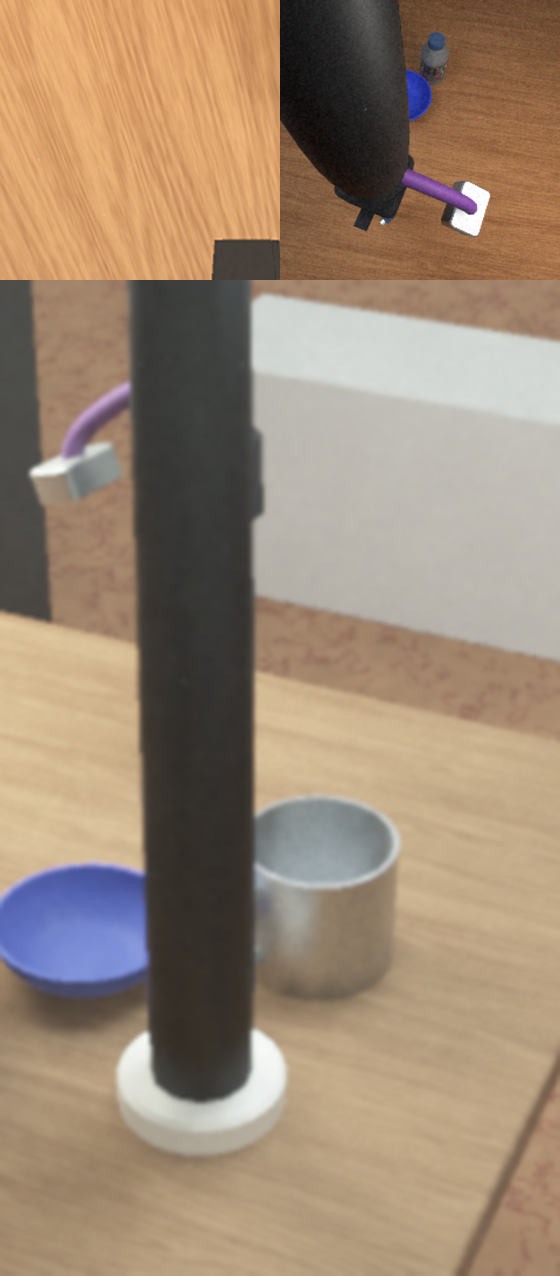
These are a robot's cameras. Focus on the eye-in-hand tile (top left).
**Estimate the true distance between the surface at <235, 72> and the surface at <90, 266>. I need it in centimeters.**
That's roughly 11.5 centimeters.

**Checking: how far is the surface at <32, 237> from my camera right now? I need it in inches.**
Maybe 10.0 inches.

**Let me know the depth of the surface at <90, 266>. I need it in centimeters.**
25.7 centimeters from the camera.

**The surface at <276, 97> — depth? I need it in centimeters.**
Its depth is about 20.2 centimeters.

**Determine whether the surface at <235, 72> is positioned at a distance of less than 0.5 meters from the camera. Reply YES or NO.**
YES.

